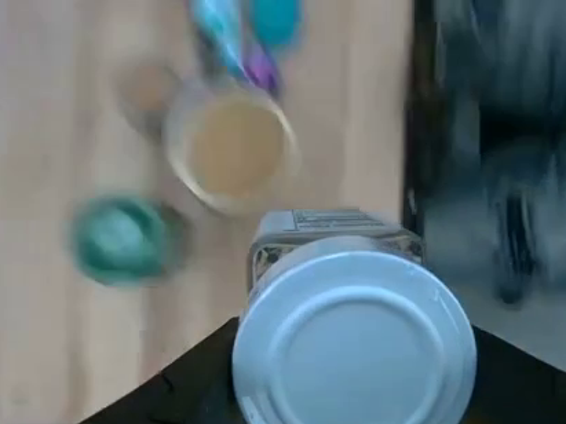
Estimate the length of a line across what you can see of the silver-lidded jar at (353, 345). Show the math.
Real span ~ 4.4 cm
Endpoints: (238, 324), (476, 369)
Span in pixels = sqrt((476 - 238)**2 + (369 - 324)**2) = 242 px
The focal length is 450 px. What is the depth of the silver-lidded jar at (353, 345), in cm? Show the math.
Distance = focal length * real span / span in pixels = 450 * 4.4 / 242 = 8.2 cm
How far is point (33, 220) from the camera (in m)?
0.30
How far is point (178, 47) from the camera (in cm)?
31.5
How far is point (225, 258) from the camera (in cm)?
32.5
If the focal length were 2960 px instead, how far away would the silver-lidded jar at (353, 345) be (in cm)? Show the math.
Distance = focal length * real span / span in pixels = 2960 * 4.4 / 242 = 53.8 cm
